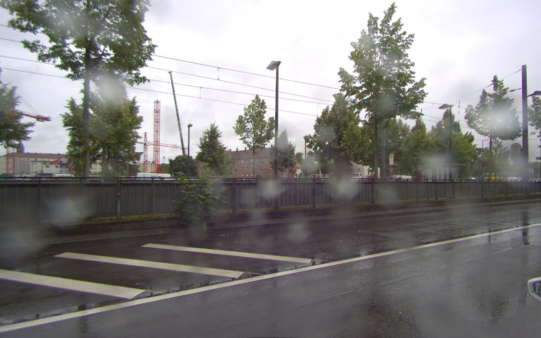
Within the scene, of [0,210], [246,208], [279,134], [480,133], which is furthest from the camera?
[279,134]

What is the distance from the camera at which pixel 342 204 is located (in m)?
9.91

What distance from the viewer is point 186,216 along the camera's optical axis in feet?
22.8

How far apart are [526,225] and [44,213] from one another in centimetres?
1306

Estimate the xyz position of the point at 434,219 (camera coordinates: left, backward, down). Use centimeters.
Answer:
(-738, -1261, 213)

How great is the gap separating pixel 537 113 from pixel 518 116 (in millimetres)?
4737

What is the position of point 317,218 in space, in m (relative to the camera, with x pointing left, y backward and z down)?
(-1.41, -8.61, 1.42)

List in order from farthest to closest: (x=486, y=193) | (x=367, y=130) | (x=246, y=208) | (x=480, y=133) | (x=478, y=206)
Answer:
(x=367, y=130)
(x=480, y=133)
(x=486, y=193)
(x=478, y=206)
(x=246, y=208)

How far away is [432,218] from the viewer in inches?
501

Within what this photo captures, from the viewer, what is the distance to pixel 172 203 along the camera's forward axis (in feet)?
22.8

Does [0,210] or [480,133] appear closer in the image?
[0,210]

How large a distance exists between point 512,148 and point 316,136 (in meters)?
22.9

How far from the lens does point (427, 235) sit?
40.7ft

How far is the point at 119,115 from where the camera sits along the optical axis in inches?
626

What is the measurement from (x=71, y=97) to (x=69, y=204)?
23.2m

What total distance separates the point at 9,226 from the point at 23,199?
55 centimetres

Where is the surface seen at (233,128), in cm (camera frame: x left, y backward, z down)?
(301, -2113, -309)

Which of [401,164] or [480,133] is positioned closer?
[480,133]

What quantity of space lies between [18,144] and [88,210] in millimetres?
24929

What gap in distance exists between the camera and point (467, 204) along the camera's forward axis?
12986mm

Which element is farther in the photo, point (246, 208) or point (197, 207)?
point (246, 208)

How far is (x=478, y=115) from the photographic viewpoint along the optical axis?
17.0 metres

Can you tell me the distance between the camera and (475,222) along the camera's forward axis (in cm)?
1470
